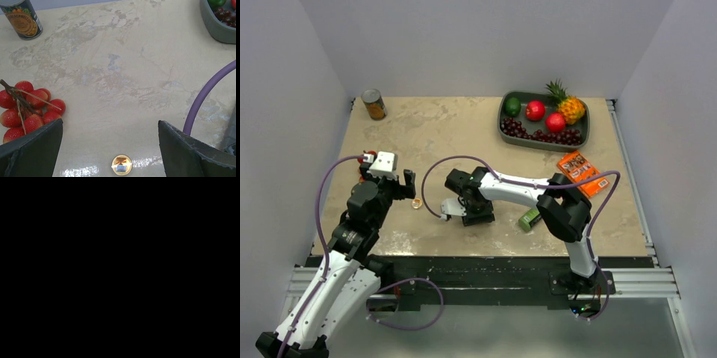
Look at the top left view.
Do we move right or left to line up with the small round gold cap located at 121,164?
right

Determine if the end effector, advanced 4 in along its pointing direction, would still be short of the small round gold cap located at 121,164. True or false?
false

